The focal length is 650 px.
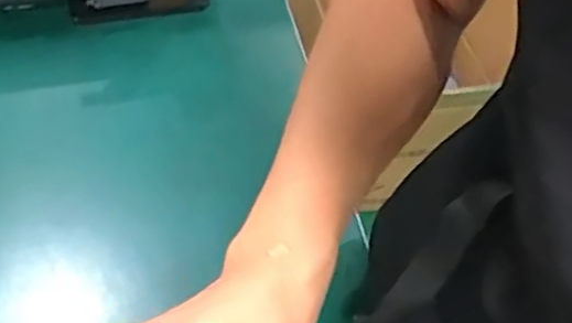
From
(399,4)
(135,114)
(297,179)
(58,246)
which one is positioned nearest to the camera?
(297,179)

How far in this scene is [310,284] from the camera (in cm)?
31.5

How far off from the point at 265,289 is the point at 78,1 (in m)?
0.55

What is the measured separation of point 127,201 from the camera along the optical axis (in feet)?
2.25

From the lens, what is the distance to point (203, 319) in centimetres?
29.4

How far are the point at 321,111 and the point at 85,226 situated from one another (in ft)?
1.26

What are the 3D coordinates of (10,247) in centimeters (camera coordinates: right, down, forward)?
(-27.9, 8.9, 63.4)

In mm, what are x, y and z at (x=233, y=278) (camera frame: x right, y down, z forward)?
(-26, 57, 322)

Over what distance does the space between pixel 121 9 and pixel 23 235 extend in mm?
298

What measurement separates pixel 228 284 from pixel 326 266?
0.05 meters

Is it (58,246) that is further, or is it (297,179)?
(58,246)

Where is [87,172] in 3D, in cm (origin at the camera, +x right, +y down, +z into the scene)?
(-21.1, 1.3, 67.4)

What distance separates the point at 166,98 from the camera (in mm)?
742

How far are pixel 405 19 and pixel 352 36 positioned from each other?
35 mm

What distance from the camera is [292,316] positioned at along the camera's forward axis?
0.30 meters

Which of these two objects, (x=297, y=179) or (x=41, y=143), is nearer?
(x=297, y=179)

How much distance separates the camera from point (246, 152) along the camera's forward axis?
0.76 meters

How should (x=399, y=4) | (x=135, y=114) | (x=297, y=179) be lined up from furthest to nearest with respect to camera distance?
1. (x=135, y=114)
2. (x=399, y=4)
3. (x=297, y=179)

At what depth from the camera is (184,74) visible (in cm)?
75.8

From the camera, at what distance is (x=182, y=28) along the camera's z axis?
0.79 m

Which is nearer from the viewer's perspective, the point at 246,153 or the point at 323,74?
the point at 323,74

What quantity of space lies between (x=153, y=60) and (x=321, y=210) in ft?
1.52

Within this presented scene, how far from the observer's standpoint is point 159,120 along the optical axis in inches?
28.79
